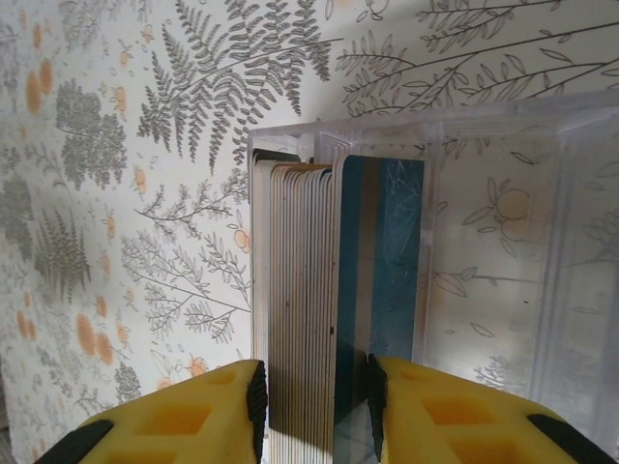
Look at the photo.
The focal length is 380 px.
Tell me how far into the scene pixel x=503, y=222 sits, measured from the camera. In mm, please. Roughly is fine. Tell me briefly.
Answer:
Around 119 millimetres.
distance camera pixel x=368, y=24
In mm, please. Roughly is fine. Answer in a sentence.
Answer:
It's about 139 millimetres away.
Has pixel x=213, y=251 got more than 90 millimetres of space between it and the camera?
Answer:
Yes
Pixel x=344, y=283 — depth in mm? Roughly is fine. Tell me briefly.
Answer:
Around 82 millimetres.
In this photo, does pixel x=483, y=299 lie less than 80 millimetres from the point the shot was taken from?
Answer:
No
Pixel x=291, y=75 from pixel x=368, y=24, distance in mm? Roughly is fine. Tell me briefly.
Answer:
roughly 40 millimetres
